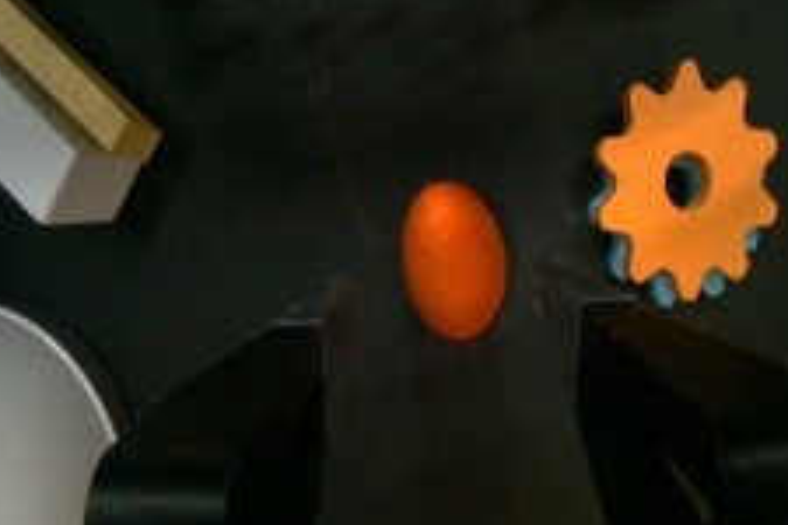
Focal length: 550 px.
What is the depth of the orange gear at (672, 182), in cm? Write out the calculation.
Physical span ≈ 4.2 cm
Edges: (607, 182), (761, 182)
Span in the image = 761 - 607 = 154 px
Depth = focal length × physical span / span in the image = 550 × 4.2 / 154 = 15.0 cm
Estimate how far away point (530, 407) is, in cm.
17.8
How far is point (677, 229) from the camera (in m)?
0.156
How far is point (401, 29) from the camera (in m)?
0.181
